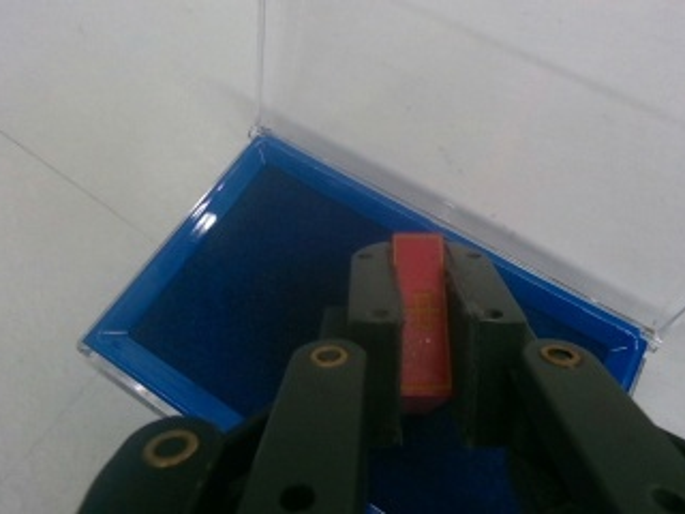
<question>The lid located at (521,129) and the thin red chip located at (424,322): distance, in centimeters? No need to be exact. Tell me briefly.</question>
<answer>Best guess: 11 cm.</answer>
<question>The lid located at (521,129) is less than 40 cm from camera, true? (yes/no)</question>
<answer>yes</answer>
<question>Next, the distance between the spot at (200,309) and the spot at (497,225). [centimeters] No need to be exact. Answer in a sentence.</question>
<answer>It comes to 10 cm.</answer>
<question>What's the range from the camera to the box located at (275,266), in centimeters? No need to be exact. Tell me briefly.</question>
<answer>Roughly 14 cm.</answer>
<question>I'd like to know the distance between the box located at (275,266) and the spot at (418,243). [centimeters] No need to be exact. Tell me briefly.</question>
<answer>About 5 cm.</answer>
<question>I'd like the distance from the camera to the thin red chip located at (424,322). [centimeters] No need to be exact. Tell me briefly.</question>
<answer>Estimated at 9 cm.</answer>
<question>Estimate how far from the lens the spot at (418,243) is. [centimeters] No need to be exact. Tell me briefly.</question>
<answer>11 cm from the camera.</answer>
